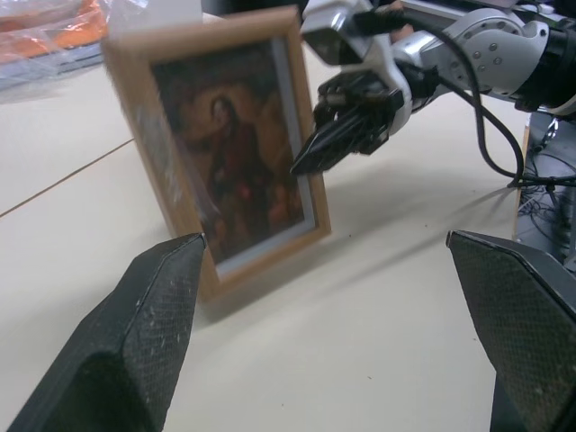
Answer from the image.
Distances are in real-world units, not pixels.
Between the spot at column 373, row 38 and the spot at column 552, row 42, what's the distance? Roughly is fine. The spot at column 552, row 42 lies at a distance from the spot at column 373, row 38 of about 15 centimeters.
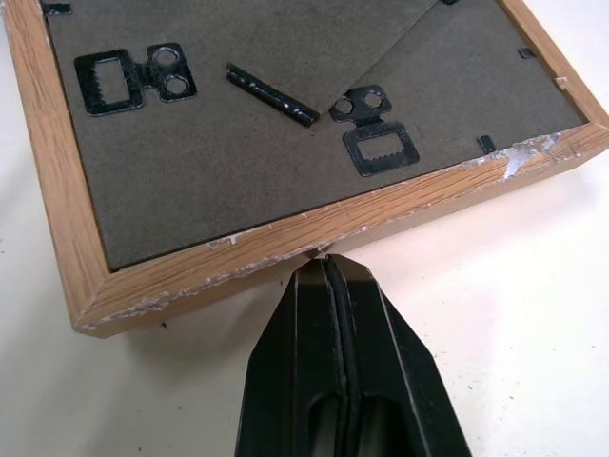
Between the spot at column 415, row 47 and the spot at column 341, row 232, what's the distance? Roughly is fine. The spot at column 341, row 232 lies at a distance from the spot at column 415, row 47 of about 8 centimeters.
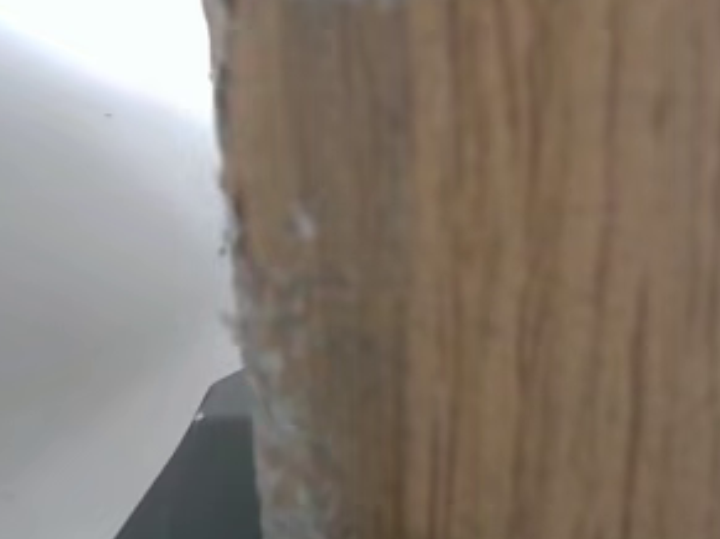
Between the spot at column 43, row 50 and the spot at column 142, row 520, what's the distance? Roughly is fine. The spot at column 142, row 520 lies at a distance from the spot at column 43, row 50 of about 12 centimeters.
